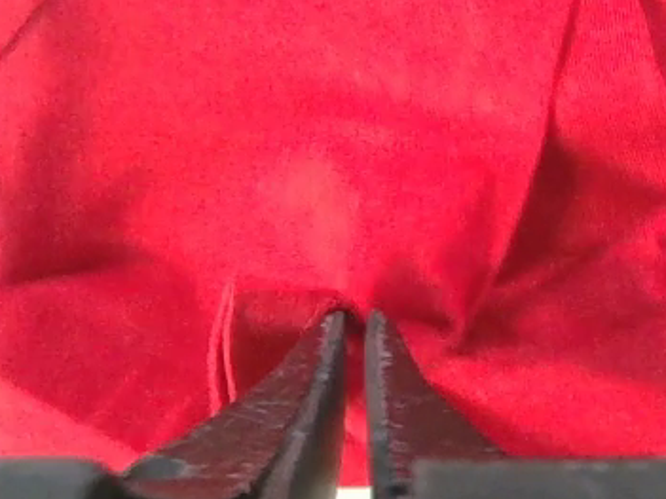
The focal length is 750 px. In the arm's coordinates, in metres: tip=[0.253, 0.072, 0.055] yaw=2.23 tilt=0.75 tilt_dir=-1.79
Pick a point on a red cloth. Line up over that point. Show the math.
Red cloth: pixel (579, 80)
Going straight down, the gripper lands at: (402, 298)
Error right in the picture ≈ 0.032 m
Error up in the picture ≈ 0.048 m
Picture right, in the arm's axes = (cos(yaw), sin(yaw)) = (cos(2.23), sin(2.23)) = (-0.612, 0.790)
Picture up, in the arm's axes = (-sin(yaw), cos(yaw)) = (-0.790, -0.612)
Move = error right × picture right + error up × picture up = 0.032 × (-0.612, 0.790) + 0.048 × (-0.790, -0.612) = (-0.058, -0.004) m
Target = tip + move = (0.253, 0.072) + (-0.058, -0.004) = (0.195, 0.068) m
Length of the move = √((-0.058)² + (-0.004)²) = 0.058 m
Lined up to begin with (within 0.02 m)? 0.058 ≥ 0.02, so no
